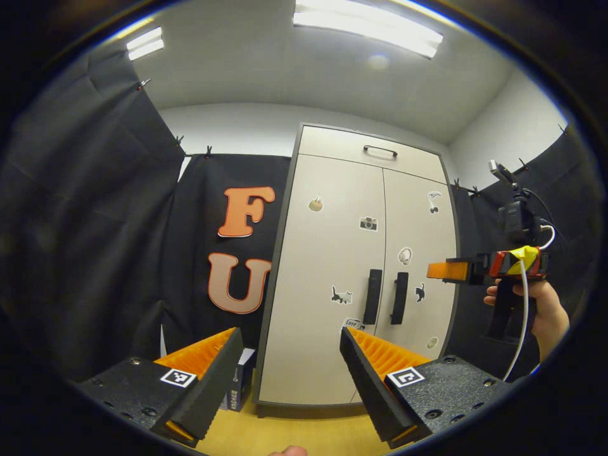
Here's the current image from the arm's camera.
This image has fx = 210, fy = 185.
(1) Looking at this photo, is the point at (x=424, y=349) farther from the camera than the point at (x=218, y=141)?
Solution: No
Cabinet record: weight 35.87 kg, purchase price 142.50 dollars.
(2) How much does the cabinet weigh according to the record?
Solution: The cabinet weighs 35.87 kg.
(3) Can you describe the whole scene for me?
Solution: A tall, pale cabinet with black handles and small stickers stands in a room hung with black cloth, with the orange letters F and U on the cloth to its left. On the right, a hand holds a device with an orange tip, and two orange gripper fingers reach in from the bottom. Bright ceiling lights shine overhead.
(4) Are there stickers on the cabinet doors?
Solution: Yes, there are several.
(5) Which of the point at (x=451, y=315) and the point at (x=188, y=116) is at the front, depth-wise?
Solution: The point at (x=451, y=315)
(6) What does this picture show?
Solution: A wide-angle view from a gripper with orange fingers shows a pale two-door cabinet with stickers, black curtains around it, and a hand holding another gripper device on the right.
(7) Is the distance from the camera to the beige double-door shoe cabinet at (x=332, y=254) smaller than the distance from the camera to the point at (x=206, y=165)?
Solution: Yes
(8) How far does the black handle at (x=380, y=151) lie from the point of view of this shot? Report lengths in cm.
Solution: 60.0 centimetres
